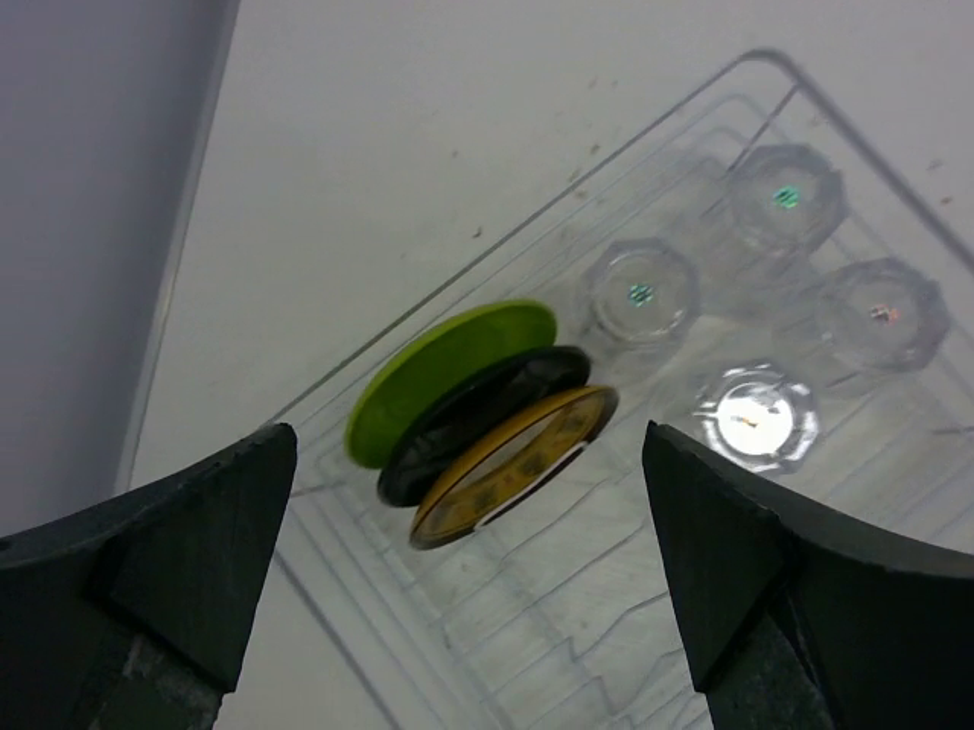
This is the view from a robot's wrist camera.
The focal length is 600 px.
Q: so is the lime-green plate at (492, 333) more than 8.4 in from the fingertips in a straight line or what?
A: no
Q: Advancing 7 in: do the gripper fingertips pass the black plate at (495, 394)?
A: yes
